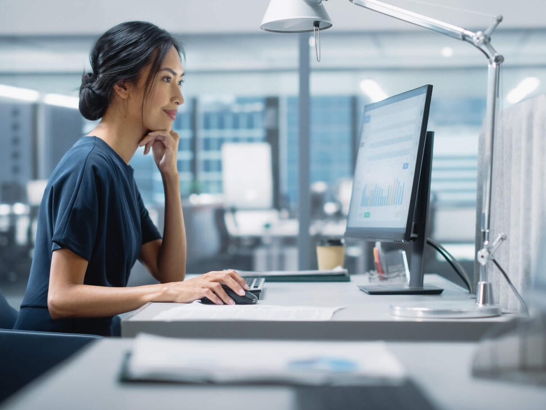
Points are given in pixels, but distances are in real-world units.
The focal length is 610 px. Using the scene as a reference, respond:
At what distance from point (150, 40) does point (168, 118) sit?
23cm

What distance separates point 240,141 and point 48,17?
1396mm

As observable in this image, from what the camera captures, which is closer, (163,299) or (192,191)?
(163,299)

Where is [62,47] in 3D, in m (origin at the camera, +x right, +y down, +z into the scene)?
(-1.28, -0.96, 3.65)

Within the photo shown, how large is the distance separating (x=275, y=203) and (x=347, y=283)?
5.75ft

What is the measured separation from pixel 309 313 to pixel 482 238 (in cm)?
44

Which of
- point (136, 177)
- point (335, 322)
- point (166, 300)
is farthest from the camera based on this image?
point (136, 177)

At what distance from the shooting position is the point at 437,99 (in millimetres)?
3567

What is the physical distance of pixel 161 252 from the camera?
203 cm

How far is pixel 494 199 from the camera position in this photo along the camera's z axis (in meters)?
1.49

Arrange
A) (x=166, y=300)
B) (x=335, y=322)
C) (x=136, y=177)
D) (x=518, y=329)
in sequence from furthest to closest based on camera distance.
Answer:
(x=136, y=177)
(x=166, y=300)
(x=335, y=322)
(x=518, y=329)

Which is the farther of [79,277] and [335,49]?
[335,49]

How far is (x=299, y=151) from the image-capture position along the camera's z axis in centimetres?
358

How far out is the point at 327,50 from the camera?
11.9 ft

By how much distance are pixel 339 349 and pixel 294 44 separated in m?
3.09

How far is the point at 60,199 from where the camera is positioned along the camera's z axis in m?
1.47

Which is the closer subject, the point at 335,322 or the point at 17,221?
the point at 335,322

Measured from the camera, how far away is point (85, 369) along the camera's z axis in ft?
2.28

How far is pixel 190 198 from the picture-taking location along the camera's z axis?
3622mm

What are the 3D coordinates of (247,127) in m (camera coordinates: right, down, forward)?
(-0.15, -0.46, 3.64)

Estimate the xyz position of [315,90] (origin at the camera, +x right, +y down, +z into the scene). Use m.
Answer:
(0.24, -0.66, 3.58)

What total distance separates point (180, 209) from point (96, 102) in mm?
495

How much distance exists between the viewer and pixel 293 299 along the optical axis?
1546 mm
